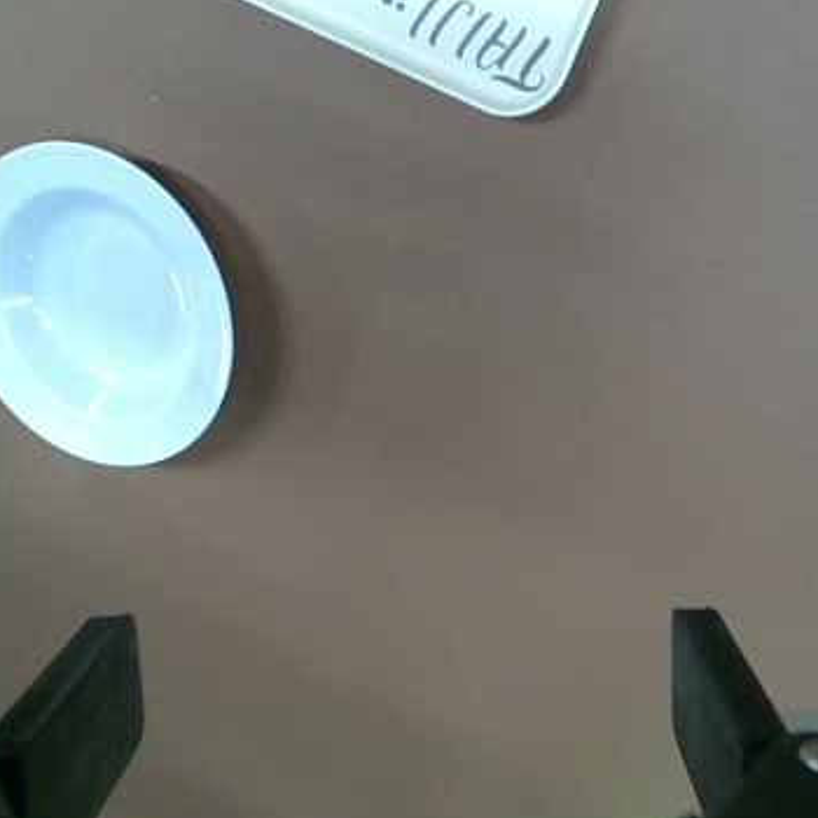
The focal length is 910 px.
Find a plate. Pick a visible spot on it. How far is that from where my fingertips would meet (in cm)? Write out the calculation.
Where the fingertips would meet: at (408, 625), depth ≈ 16.4 cm
Plate: at (92, 297), depth ≈ 61.3 cm
Ahead = object depth − fingertip depth = 61.3 − 16.4 = 44.9 cm
Right of the fingertips ≈ -24.5 cm
Down from the fingertips ≈ -5.8 cm
Total distance = √(ahead² + right² + down²) = √(44.9² + (-24.5)² + (-5.8)²) = 51.5 cm
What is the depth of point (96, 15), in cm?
56.0
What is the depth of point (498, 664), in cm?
60.1
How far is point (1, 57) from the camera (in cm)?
59.3
